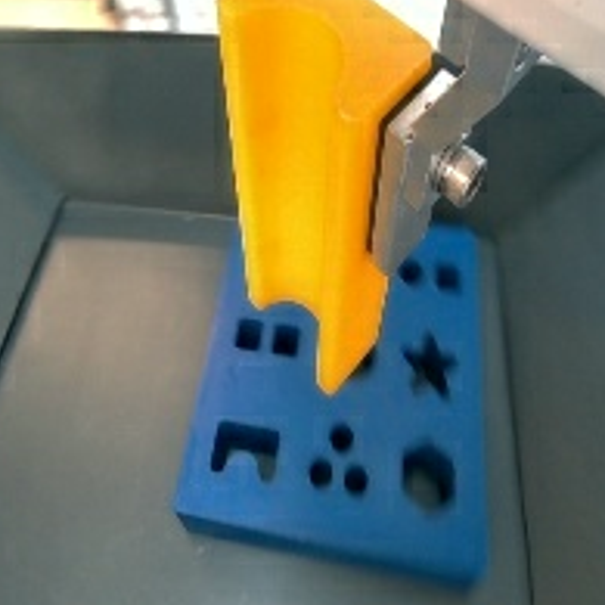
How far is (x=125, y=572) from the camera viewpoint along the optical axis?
1.304 ft

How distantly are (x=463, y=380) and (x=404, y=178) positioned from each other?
320 millimetres

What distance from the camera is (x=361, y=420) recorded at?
0.388 meters

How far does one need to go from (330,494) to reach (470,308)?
0.174 metres

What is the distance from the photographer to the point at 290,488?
1.211 feet

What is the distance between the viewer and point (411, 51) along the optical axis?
0.109m

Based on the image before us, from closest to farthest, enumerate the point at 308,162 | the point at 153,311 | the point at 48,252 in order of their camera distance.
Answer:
the point at 308,162
the point at 153,311
the point at 48,252

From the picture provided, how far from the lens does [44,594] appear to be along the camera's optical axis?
15.46 inches

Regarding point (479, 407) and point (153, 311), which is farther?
point (153, 311)

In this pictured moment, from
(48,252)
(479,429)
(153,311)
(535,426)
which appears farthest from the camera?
(48,252)

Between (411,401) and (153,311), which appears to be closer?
(411,401)

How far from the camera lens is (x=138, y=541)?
0.406 meters

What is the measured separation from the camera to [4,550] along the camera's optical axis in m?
0.407

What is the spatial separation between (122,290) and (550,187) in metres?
0.441

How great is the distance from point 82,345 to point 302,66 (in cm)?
42.7

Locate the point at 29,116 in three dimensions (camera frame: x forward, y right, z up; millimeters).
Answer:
(490, -282, 144)

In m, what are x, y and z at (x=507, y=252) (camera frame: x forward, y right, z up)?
(0.496, 0.211, 0.039)

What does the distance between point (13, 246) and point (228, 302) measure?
25.1cm

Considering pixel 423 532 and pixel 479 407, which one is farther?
pixel 479 407

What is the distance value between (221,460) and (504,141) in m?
0.337

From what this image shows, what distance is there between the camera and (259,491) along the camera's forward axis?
0.369 meters

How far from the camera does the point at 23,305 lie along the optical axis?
50.1 centimetres

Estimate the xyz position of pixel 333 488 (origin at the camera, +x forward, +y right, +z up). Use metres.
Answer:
(0.368, 0.023, -0.104)
